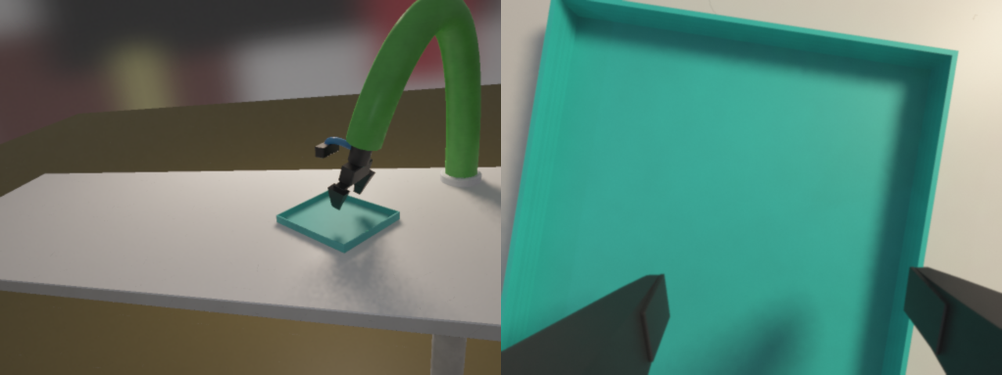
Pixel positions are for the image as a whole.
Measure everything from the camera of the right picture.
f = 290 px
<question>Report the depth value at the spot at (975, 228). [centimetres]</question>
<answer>about 14.0 cm</answer>
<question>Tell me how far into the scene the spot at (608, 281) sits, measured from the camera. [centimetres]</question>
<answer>about 14.1 cm</answer>
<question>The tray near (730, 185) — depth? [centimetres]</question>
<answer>about 14.0 cm</answer>
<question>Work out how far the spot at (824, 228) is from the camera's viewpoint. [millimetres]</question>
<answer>about 139 mm</answer>
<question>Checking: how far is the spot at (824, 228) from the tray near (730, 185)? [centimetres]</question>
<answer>about 4.9 cm</answer>
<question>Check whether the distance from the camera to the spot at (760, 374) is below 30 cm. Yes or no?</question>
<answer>yes</answer>
